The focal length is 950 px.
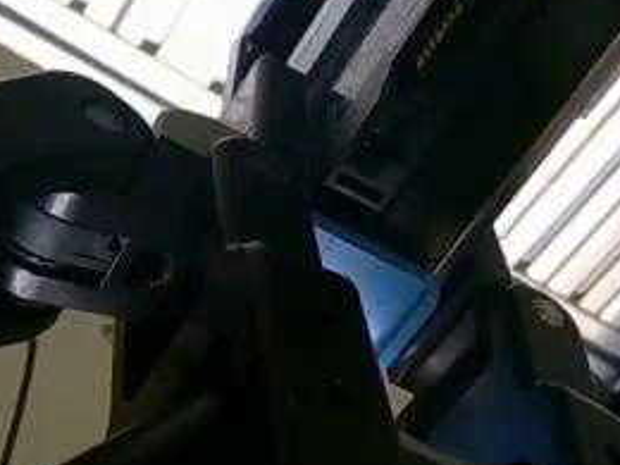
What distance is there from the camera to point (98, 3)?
1.501ft

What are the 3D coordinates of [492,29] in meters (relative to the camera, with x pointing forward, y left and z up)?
(0.125, -0.025, 0.027)

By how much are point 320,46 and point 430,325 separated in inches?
1.97

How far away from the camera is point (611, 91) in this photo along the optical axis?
47.7 cm

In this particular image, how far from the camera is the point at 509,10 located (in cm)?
12.4

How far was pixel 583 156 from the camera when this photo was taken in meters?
0.497

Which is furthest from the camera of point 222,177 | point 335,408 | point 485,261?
point 485,261

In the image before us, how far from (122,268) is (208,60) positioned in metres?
0.376

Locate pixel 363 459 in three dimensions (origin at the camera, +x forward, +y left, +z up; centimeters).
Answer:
(7.8, -0.4, -1.8)

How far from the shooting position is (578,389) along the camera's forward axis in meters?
0.110

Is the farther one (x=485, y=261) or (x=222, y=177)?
(x=485, y=261)

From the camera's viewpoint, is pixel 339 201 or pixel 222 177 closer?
pixel 222 177

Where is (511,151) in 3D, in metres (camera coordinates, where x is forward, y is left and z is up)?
(0.130, -0.028, 0.011)

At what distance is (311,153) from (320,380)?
0.194ft

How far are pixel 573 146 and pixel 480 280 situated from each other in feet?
1.258

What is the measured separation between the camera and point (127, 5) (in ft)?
1.500

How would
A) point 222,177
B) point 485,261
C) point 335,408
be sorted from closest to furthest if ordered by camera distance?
point 335,408 → point 222,177 → point 485,261

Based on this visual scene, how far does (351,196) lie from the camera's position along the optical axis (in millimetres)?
135

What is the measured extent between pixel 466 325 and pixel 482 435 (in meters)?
0.020

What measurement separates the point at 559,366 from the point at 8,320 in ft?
0.207

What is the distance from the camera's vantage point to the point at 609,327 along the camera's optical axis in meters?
0.556

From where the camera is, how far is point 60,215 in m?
0.102

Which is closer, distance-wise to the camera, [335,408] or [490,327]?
[335,408]
